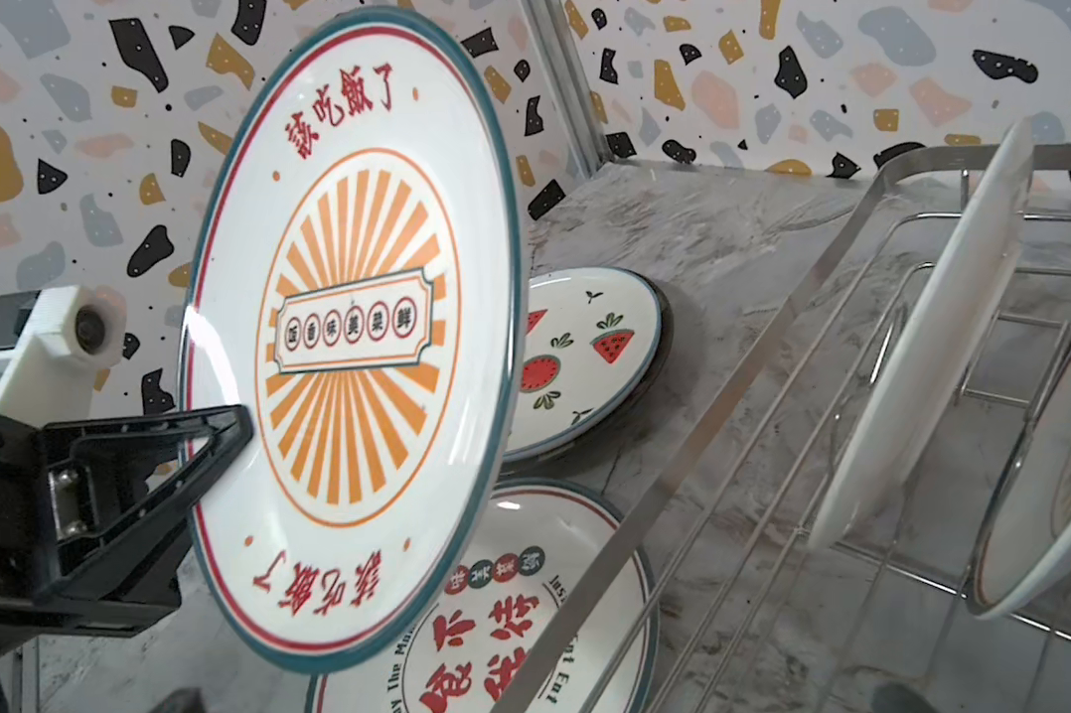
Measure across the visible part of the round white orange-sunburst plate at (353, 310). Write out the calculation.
Physical span ≈ 19.0 cm
Edges: (324, 670), (376, 10)
Span in the image = √((376 − 324)² + (670 − 10)²) = 662 px
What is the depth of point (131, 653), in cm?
48.3
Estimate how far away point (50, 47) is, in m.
0.546
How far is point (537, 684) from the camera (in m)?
0.226
